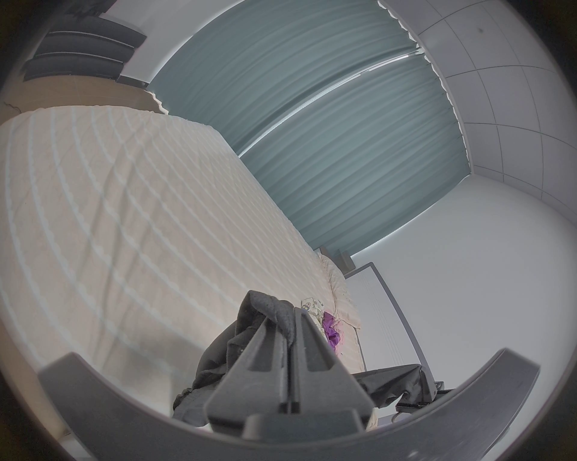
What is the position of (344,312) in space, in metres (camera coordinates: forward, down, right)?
(1.071, 0.634, 0.429)

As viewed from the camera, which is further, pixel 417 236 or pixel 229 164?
pixel 417 236

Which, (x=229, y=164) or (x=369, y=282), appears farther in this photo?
(x=369, y=282)

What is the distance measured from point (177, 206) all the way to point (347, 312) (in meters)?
1.28

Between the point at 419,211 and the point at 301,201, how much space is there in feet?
5.18

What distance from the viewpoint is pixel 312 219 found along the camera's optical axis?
1.77 m

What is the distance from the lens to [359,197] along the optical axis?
1629 mm

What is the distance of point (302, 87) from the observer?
3.762 ft

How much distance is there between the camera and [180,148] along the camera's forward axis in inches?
21.75

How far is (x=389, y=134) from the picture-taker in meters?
1.30

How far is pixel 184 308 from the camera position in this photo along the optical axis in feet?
0.92

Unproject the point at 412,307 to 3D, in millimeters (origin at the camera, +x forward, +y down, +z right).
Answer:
(1003, 642, 1033)

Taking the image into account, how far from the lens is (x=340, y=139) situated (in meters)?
1.37

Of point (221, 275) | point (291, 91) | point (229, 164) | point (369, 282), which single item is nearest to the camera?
point (221, 275)

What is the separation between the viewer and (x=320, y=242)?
1931 mm

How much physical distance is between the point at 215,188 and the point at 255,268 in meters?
0.40

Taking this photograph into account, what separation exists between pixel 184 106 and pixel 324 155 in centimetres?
160.9

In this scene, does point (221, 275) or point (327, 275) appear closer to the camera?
point (221, 275)

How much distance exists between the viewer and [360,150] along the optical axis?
140.1cm

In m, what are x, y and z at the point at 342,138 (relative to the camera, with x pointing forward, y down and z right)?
(1.361, -0.908, 0.540)

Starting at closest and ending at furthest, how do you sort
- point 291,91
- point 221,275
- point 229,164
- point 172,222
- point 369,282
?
point 172,222, point 221,275, point 229,164, point 291,91, point 369,282

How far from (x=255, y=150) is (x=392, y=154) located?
145.5 cm

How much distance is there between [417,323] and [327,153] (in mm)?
1707
